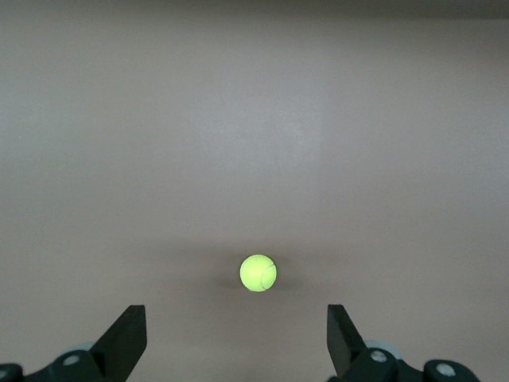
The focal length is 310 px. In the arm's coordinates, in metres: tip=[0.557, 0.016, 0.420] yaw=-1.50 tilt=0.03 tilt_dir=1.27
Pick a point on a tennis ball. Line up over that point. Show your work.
Tennis ball: pixel (258, 274)
Where the gripper would land: (257, 210)
Error right in the picture ~ 0.002 m
Error up in the picture ~ -0.101 m
Picture right, in the arm's axes = (cos(yaw), sin(yaw)) = (cos(-1.50), sin(-1.50)) = (0.071, -0.997)
Picture up, in the arm's axes = (-sin(yaw), cos(yaw)) = (0.997, 0.071)
Move = error right * picture right + error up * picture up = 0.002 * (0.071, -0.997) + (-0.101) * (0.997, 0.071) = (-0.101, -0.009) m
Goal = tip + move = (0.557, 0.016) + (-0.101, -0.009) = (0.456, 0.007) m
Length of the move = sqrt((-0.101)**2 + (-0.009)**2) = 0.101 m
Already lined up (within 0.02 m)? 0.101 >= 0.02, so no
